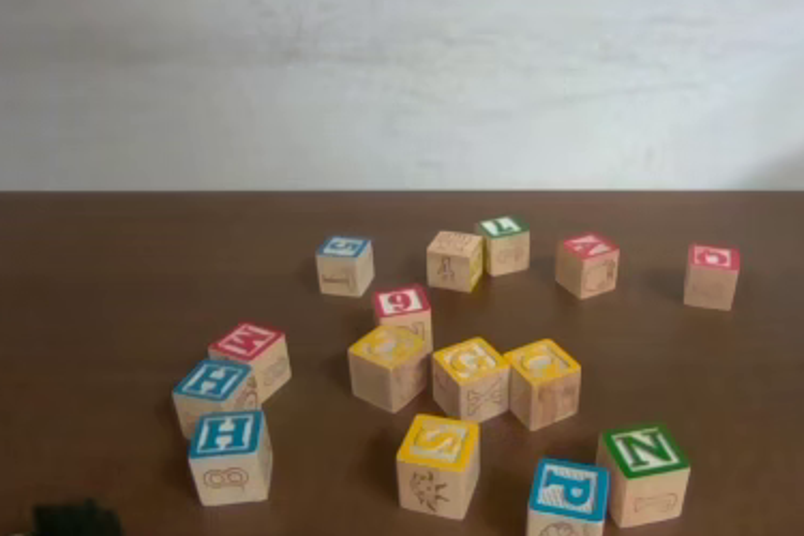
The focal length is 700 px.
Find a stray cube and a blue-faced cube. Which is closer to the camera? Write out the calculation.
Stray cube: pixel (569, 504), depth: about 27.7 cm
Blue-faced cube: pixel (230, 442), depth: about 30.7 cm
Comparison: 27.7 < 30.7
Closer: stray cube
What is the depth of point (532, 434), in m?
0.354
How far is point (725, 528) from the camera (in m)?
0.302
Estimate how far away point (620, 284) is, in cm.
48.4
